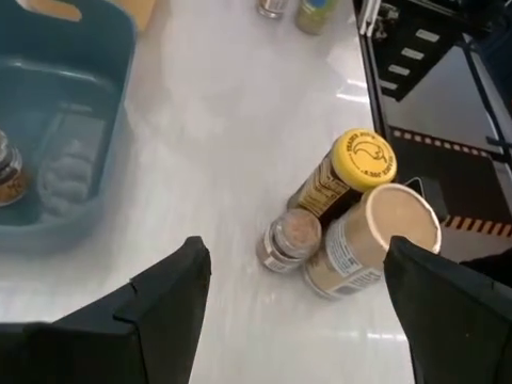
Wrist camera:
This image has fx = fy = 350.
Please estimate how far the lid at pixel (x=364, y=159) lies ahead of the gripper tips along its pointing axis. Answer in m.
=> 0.143 m
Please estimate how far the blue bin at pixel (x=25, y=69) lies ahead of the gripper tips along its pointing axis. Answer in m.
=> 0.230 m
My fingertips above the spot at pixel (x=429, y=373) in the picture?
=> yes
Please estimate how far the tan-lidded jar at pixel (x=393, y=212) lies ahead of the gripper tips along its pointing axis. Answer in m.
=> 0.114 m
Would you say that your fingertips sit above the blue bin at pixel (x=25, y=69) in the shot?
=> no
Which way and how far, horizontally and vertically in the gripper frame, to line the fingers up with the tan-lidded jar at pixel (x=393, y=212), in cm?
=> 7.4 cm right, 3.3 cm down
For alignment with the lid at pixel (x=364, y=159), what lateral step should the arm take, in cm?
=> 6.0 cm right
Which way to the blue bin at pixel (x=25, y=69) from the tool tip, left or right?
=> left
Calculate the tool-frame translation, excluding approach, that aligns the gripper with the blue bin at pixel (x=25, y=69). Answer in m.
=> 0.226 m left, 0.057 m up
